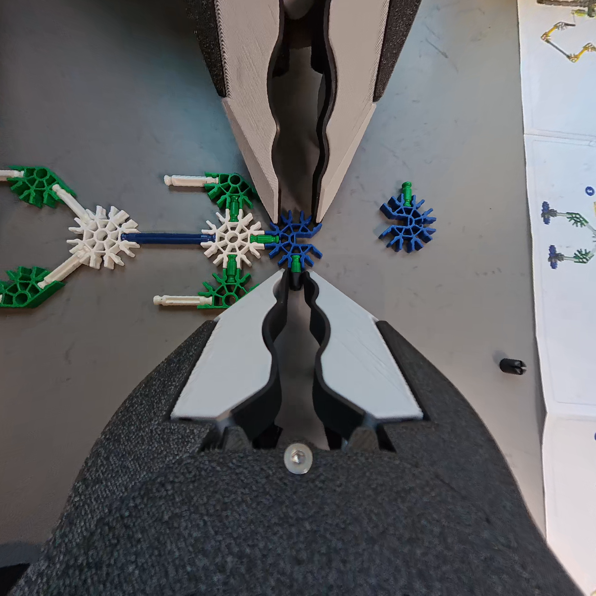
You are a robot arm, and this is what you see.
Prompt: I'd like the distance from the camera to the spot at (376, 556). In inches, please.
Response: The camera is 1.6 inches from the spot at (376, 556).

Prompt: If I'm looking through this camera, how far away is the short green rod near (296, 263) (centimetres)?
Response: About 14.9 centimetres.

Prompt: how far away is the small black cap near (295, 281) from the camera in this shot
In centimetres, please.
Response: 15.0 centimetres from the camera.

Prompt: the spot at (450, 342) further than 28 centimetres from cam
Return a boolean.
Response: false

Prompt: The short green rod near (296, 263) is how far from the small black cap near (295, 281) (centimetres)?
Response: 1.1 centimetres or so.

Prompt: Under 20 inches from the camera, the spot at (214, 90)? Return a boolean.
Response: true

